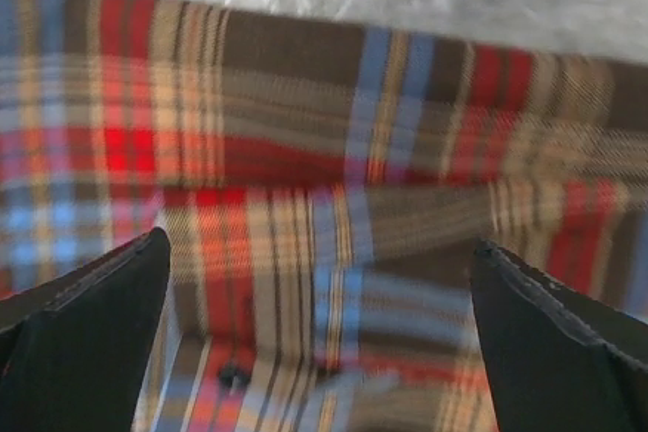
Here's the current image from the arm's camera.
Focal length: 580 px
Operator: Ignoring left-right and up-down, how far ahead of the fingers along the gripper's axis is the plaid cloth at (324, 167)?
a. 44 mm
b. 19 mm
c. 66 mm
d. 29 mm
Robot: a.
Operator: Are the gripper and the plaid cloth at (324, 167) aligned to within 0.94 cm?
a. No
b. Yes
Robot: a.
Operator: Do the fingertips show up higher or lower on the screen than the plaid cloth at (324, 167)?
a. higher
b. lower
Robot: b.
